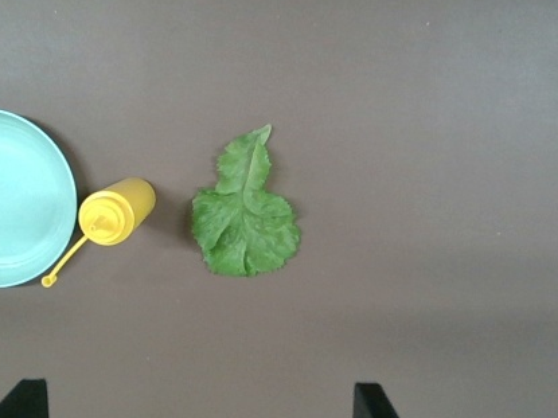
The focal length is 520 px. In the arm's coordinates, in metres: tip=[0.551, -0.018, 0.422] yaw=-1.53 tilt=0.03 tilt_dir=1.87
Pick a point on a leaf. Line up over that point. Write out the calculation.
Leaf: pixel (244, 226)
Where the gripper would land: (237, 213)
Error right in the picture: about 0.007 m
Error up in the picture: about -0.015 m
Picture right, in the arm's axes = (cos(yaw), sin(yaw)) = (cos(-1.53), sin(-1.53)) = (0.041, -0.999)
Picture up, in the arm's axes = (-sin(yaw), cos(yaw)) = (0.999, 0.041)
Move = error right * picture right + error up * picture up = 0.007 * (0.041, -0.999) + (-0.015) * (0.999, 0.041) = (-0.015, -0.008) m
Goal = tip + move = (0.551, -0.018) + (-0.015, -0.008) = (0.536, -0.026) m
Distance to move = sqrt((-0.015)^2 + (-0.008)^2) = 0.017 m
Lined up to begin with (within 0.02 m)? 0.017 < 0.02, so yes
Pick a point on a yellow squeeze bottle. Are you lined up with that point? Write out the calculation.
Yellow squeeze bottle: pixel (116, 210)
Where the gripper would land: (237, 213)
Error right in the picture: about -0.097 m
Error up in the picture: about 0.023 m
Picture right, in the arm's axes = (cos(yaw), sin(yaw)) = (cos(-1.53), sin(-1.53)) = (0.041, -0.999)
Picture up, in the arm's axes = (-sin(yaw), cos(yaw)) = (0.999, 0.041)
Move = error right * picture right + error up * picture up = -0.097 * (0.041, -0.999) + 0.023 * (0.999, 0.041) = (0.019, 0.098) m
Goal = tip + move = (0.551, -0.018) + (0.019, 0.098) = (0.570, 0.080) m
Distance to move = sqrt(0.019^2 + 0.098^2) = 0.100 m
Lined up (within 0.02 m)? 0.100 >= 0.02, so no
